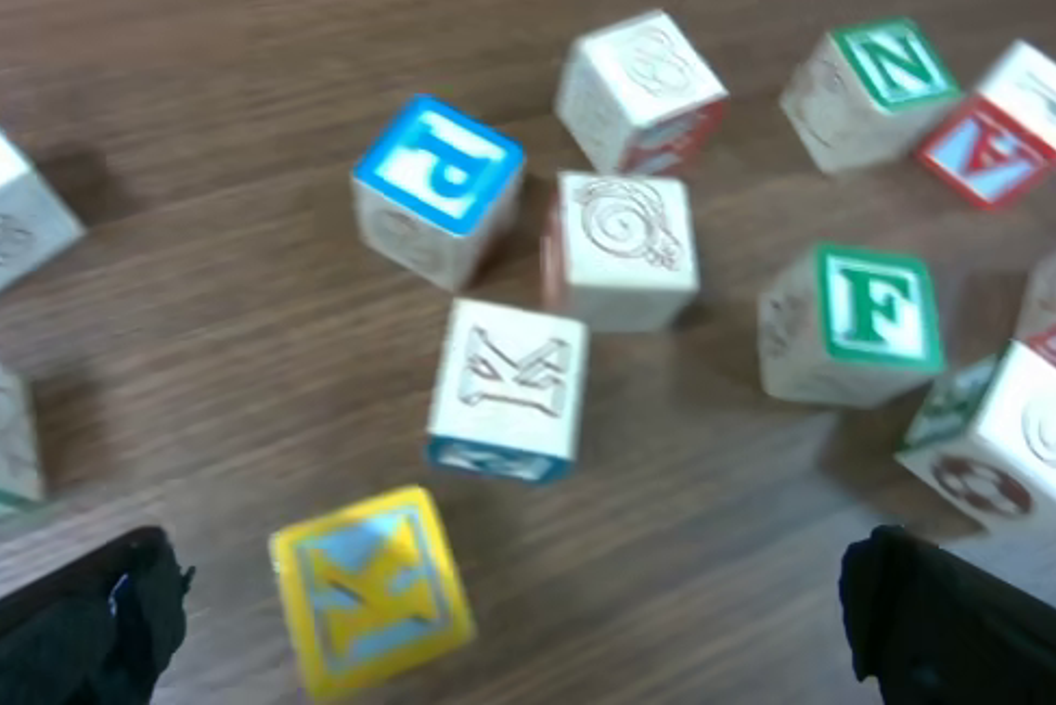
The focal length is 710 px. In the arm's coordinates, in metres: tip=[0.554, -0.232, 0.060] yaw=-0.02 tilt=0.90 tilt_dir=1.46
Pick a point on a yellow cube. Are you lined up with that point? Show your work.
Yellow cube: at (371, 588)
Where the gripper would land if lowered vertically: (482, 597)
Gap right in the picture ≈ -0.023 m
Gap up in the picture ≈ 0.000 m
Picture right, in the arm's axes = (cos(yaw), sin(yaw)) = (cos(-0.02), sin(-0.02)) = (1.000, -0.020)
Picture up, in the arm's axes = (-sin(yaw), cos(yaw)) = (0.020, 1.000)
Move = gap right · picture right + gap up · picture up = -0.023 · (1.000, -0.020) + 0.000 · (0.020, 1.000) = (-0.023, 0.000) m
New position = tip + move = (0.554, -0.232) + (-0.023, 0.000) = (0.531, -0.232) m
Distance to move = √((-0.023)² + 0.000²) = 0.023 m
Lined up (within 0.02 m)? 0.023 ≥ 0.02, so no
